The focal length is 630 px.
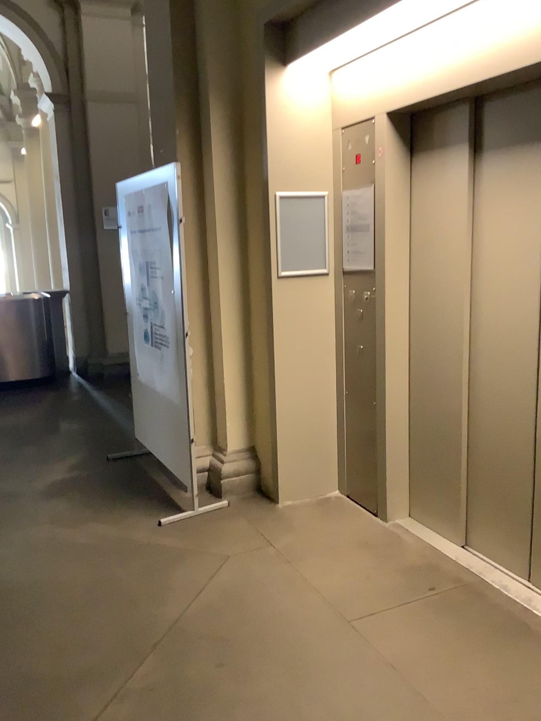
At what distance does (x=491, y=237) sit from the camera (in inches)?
108

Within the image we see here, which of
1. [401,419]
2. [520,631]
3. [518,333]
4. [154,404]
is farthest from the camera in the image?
[154,404]

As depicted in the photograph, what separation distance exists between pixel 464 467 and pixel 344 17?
213 cm

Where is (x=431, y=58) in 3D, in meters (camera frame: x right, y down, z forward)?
(0.69, -1.29, 2.70)

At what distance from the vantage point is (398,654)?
233 centimetres

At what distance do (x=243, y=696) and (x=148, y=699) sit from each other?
12.7 inches

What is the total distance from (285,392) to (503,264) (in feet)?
4.68

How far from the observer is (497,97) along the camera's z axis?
103 inches

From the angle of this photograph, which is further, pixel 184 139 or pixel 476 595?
pixel 184 139

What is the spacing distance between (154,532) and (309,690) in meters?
1.46

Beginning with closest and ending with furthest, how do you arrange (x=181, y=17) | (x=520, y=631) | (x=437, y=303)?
(x=520, y=631) < (x=437, y=303) < (x=181, y=17)

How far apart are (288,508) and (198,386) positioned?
0.92 m

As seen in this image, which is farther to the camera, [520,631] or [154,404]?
[154,404]

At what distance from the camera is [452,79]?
256 cm

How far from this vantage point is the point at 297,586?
282 centimetres

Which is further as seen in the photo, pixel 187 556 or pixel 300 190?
pixel 300 190

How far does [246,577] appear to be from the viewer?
2917 mm

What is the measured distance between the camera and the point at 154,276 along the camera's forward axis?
3797 mm

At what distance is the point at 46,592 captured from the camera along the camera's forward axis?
9.31 feet

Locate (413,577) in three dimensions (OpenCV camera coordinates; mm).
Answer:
(644, 977, 2861)

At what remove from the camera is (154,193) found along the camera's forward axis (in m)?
3.66

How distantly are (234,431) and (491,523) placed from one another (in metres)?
1.65

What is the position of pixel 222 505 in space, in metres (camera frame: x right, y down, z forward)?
(-0.28, 0.85, 3.72)
